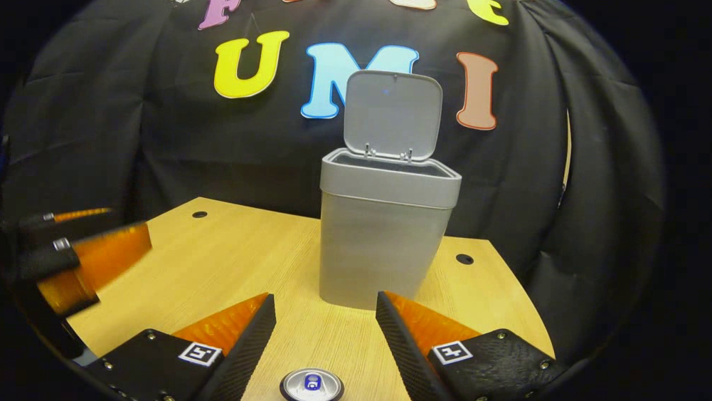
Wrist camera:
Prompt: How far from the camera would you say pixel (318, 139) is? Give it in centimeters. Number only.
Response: 66

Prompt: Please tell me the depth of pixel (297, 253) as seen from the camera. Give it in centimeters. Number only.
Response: 52

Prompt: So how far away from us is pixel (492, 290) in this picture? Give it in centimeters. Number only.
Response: 43

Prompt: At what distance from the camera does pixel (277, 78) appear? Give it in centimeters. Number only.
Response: 59

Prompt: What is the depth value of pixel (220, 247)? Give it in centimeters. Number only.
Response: 48

